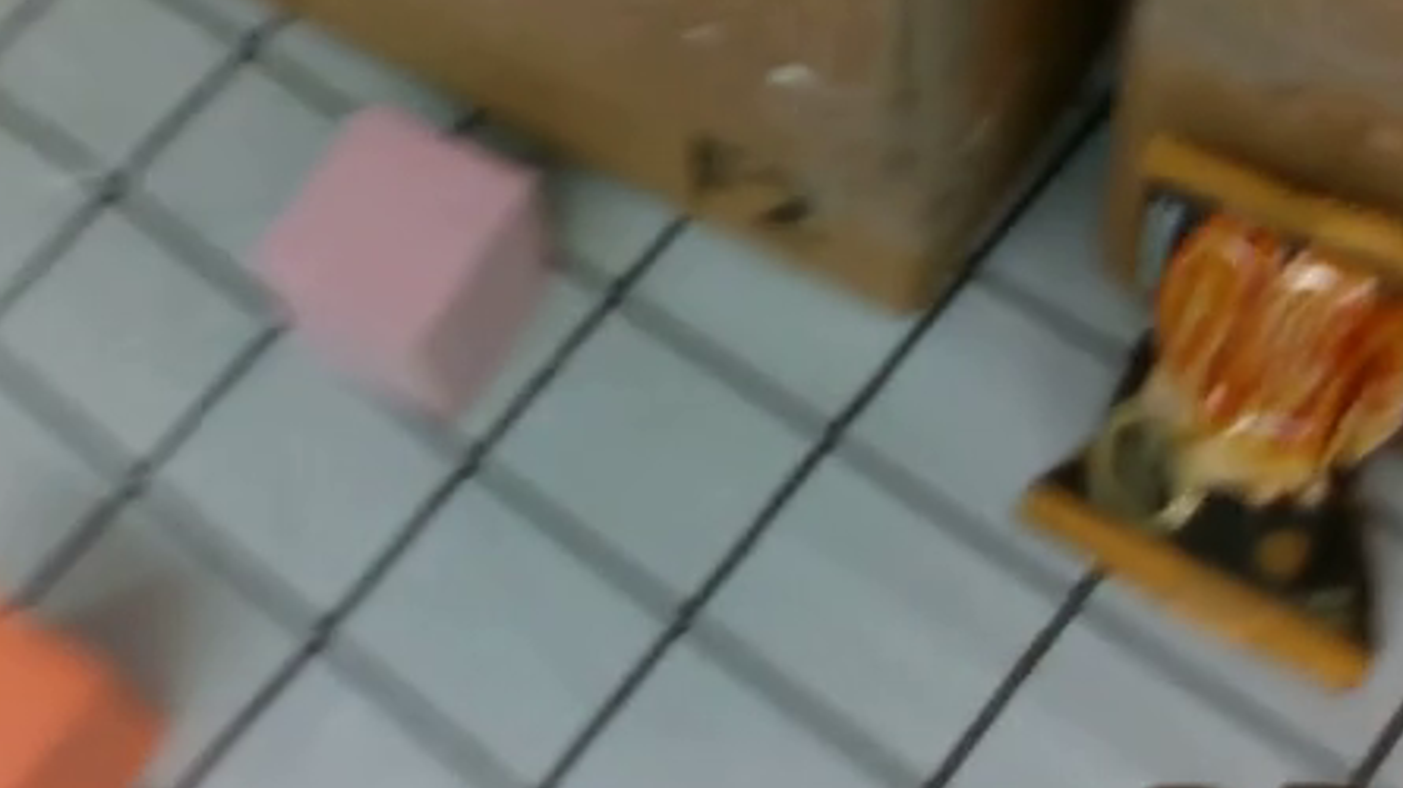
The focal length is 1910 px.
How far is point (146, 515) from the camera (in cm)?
34.5
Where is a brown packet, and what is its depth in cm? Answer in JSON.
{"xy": [1306, 323], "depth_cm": 26.4}
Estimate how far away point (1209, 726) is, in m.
0.297
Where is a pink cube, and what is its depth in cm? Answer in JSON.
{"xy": [401, 260], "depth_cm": 32.0}
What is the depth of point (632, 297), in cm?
34.7
